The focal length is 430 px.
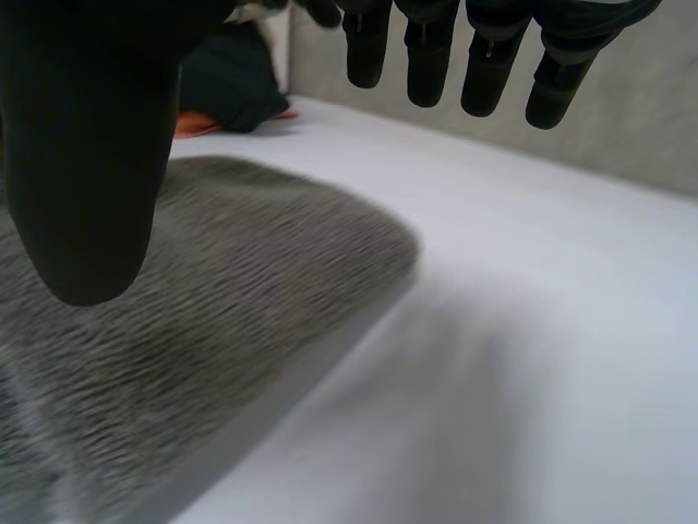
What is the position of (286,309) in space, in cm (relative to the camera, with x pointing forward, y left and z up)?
(18.9, 2.6, -2.2)

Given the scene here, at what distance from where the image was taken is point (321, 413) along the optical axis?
0.579 ft

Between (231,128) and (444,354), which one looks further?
(231,128)

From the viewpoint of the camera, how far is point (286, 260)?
21.1 centimetres

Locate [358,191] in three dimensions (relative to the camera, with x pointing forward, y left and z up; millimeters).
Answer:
(411, -12, 64)

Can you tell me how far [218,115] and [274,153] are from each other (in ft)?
0.29

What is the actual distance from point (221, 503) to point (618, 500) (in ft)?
0.46

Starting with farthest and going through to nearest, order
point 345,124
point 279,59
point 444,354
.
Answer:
point 279,59 → point 345,124 → point 444,354

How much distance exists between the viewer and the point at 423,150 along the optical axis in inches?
23.22

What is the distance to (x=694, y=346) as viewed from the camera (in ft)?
0.79

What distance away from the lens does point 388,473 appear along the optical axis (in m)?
0.16

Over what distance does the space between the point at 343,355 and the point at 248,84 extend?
1.268ft

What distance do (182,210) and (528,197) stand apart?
0.36 m

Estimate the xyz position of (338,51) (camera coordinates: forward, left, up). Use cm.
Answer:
(80.4, 1.3, 38.8)

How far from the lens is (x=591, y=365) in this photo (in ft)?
0.72

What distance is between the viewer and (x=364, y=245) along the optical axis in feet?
0.76

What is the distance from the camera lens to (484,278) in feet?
0.94

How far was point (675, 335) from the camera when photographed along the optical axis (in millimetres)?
249

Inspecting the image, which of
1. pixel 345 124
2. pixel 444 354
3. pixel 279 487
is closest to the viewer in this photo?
pixel 279 487

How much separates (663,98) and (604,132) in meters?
0.07

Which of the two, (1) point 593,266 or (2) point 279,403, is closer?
(2) point 279,403

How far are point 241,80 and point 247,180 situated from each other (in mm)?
272

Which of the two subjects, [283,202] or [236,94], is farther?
[236,94]
